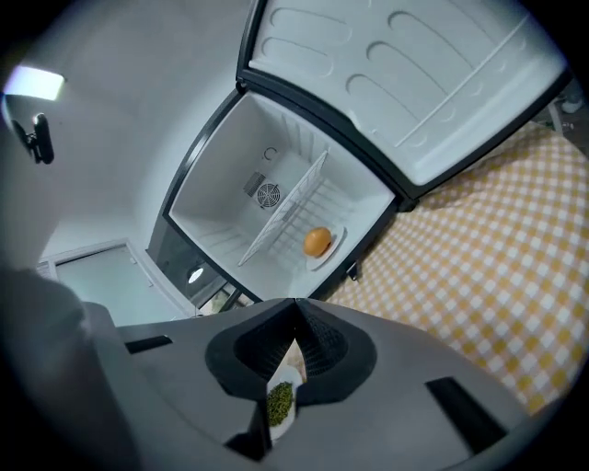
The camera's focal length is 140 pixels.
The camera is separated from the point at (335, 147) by 26 centimeters.
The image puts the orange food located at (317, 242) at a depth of 36 centimeters.
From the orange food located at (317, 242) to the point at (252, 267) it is 20 centimeters.
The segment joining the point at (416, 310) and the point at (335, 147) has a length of 31 centimeters.
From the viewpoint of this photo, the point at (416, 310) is 13 centimeters away.
